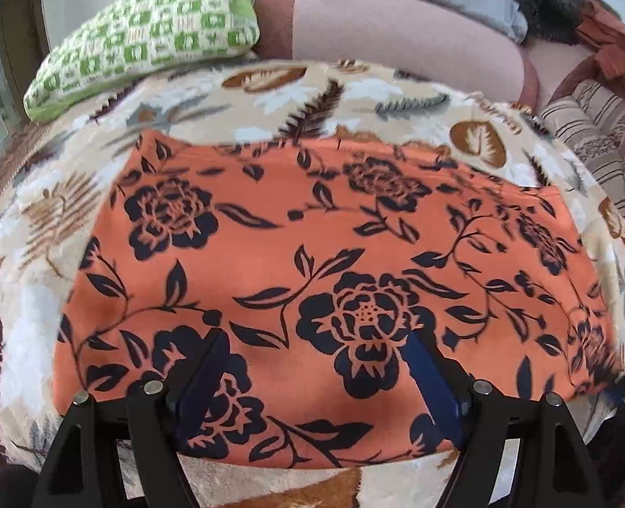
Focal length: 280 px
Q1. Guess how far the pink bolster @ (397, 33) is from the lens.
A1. 443 mm

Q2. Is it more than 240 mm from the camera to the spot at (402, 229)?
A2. no

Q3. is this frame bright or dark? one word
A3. Bright

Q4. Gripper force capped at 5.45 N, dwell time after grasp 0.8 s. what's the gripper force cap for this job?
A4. 5.45 N

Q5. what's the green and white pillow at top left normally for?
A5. It's for resting your head or leaning on.

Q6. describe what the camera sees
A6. Two black gripper fingers are over a floral-patterned orange cloth laid on a leaf-print blanket, with pink padded furniture and other fabrics behind.

